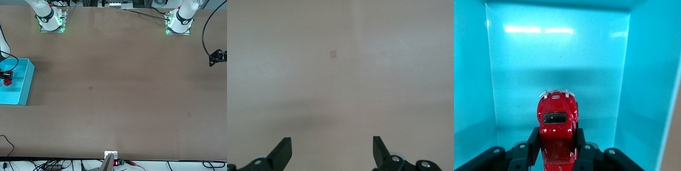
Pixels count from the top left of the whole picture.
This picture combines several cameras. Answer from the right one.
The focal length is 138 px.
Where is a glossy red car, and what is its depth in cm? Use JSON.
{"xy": [557, 121], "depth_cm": 13.7}
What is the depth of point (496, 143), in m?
0.233
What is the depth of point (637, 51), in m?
0.199
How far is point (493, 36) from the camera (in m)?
0.200
